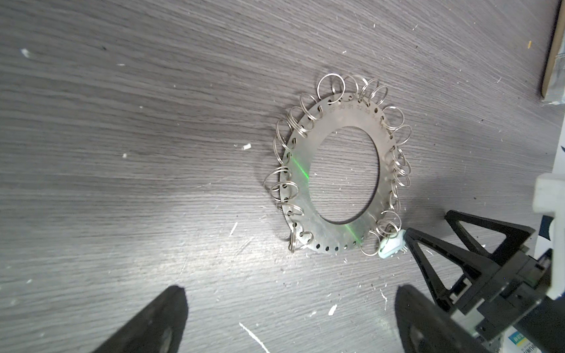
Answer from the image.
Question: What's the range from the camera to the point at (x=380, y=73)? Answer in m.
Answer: 0.207

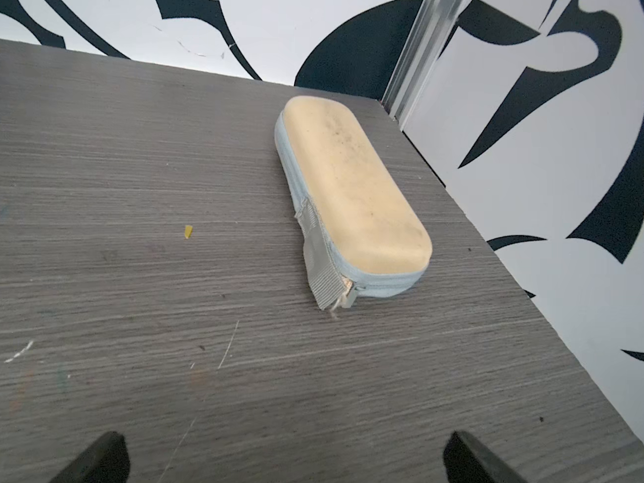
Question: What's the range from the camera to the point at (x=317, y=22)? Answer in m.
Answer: 0.417

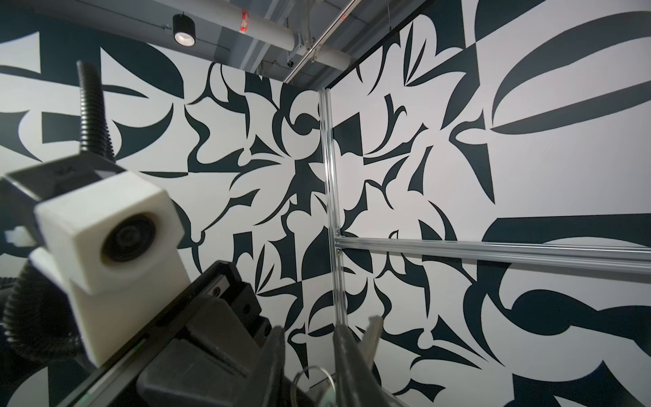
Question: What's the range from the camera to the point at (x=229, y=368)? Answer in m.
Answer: 0.100

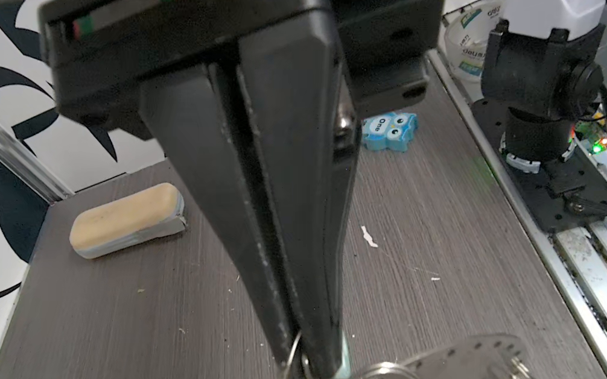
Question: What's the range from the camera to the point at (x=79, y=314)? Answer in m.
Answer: 0.546

